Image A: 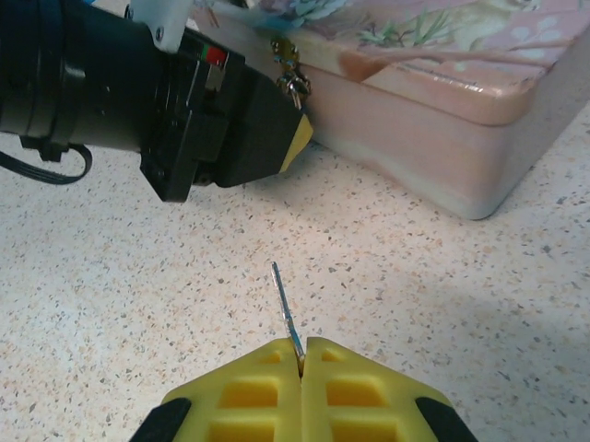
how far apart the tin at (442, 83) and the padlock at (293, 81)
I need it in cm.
Estimated: 8.8 centimeters.

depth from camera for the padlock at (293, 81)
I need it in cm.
Its depth is about 20.0 centimeters.

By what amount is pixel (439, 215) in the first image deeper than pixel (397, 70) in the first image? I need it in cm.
Approximately 5.7 centimeters.

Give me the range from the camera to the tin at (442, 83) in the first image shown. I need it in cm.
13.9 centimeters from the camera.

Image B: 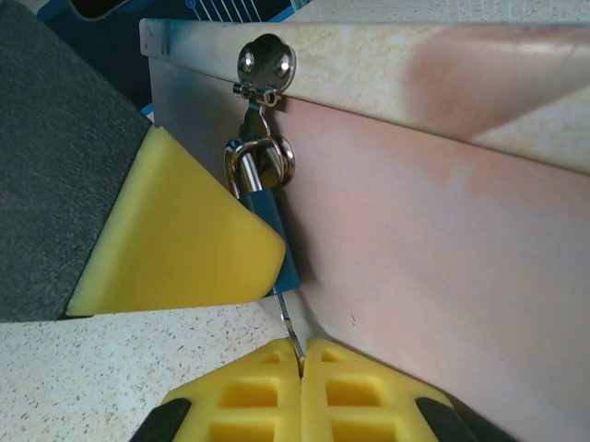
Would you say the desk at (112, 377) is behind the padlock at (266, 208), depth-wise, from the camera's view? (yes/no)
yes

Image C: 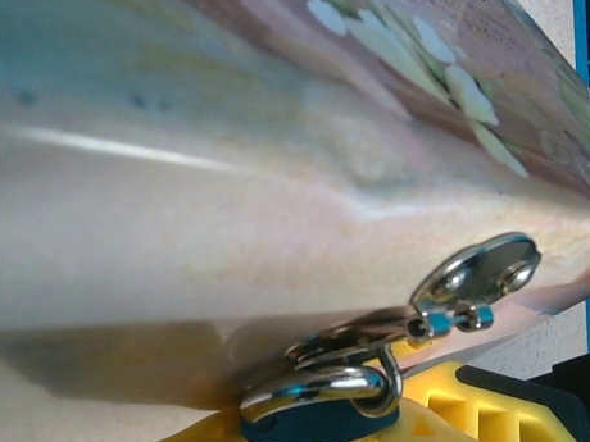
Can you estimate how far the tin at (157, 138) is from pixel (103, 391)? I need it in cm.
That's roughly 4.2 centimeters.

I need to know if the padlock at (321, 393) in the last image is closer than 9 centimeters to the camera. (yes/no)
yes

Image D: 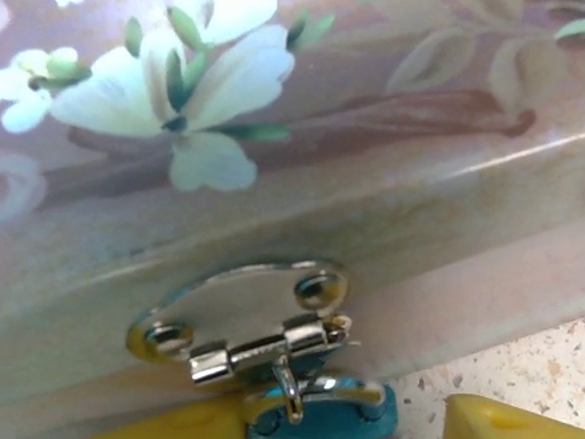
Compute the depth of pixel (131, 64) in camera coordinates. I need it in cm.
Roughly 7.0 centimeters.

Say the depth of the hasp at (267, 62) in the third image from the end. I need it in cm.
It's 7.5 centimeters away.

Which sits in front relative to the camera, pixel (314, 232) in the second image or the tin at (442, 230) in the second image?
The tin at (442, 230) in the second image is closest.

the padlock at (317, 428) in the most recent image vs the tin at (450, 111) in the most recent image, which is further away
That's the padlock.

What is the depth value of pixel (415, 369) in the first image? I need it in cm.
Somewhere near 17.0 centimeters.

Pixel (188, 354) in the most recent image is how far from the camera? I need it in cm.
It's roughly 7.2 centimeters from the lens.

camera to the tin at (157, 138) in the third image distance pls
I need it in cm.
4.1 centimeters from the camera.

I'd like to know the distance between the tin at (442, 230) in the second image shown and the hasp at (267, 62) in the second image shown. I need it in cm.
~4.9 centimeters

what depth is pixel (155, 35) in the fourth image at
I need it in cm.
Looks like 7.1 centimeters.

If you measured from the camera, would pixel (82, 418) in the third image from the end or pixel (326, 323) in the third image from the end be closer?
Pixel (326, 323) in the third image from the end is closer to the camera.

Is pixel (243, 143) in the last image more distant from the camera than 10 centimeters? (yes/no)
no

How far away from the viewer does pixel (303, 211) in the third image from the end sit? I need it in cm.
Estimated at 8.4 centimeters.

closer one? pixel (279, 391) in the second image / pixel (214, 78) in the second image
Pixel (279, 391) in the second image is nearer.

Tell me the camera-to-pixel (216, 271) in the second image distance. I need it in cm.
Somewhere near 7.5 centimeters.

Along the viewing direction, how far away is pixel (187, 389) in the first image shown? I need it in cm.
It's about 6.8 centimeters away.

